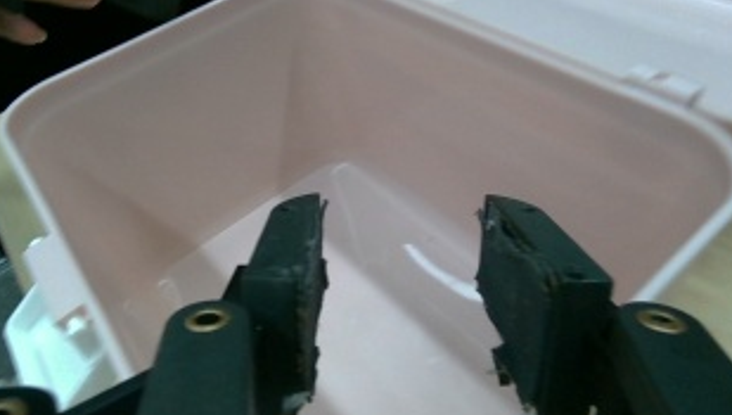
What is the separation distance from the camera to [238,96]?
0.266 m

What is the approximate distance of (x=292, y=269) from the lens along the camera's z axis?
0.076 m

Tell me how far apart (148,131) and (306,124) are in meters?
0.095

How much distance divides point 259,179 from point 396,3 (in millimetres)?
138

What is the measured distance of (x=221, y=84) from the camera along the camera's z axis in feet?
0.840

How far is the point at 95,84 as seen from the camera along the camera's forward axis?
8.55 inches

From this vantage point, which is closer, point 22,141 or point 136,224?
point 22,141

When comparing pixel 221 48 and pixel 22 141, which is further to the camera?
pixel 221 48

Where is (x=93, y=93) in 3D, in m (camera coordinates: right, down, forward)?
(-0.118, -0.049, 0.219)

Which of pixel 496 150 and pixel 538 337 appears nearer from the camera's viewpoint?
pixel 538 337

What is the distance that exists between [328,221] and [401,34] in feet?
0.401

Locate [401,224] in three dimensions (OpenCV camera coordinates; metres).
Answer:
(0.020, 0.009, 0.295)

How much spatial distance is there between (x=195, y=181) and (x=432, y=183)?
0.128m

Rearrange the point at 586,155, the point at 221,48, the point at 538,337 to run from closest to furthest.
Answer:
the point at 538,337 → the point at 586,155 → the point at 221,48

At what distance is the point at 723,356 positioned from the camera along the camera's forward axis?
6.2 centimetres

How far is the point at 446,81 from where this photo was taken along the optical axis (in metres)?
0.217

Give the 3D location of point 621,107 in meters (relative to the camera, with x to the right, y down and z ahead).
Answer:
(0.078, -0.031, 0.158)

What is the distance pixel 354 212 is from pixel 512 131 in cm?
12.7

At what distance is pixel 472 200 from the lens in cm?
25.0

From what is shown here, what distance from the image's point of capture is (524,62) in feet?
0.585

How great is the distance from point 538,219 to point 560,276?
1.9cm

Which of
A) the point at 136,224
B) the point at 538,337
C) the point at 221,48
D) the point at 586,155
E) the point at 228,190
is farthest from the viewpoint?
the point at 228,190

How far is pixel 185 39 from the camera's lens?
0.762 ft
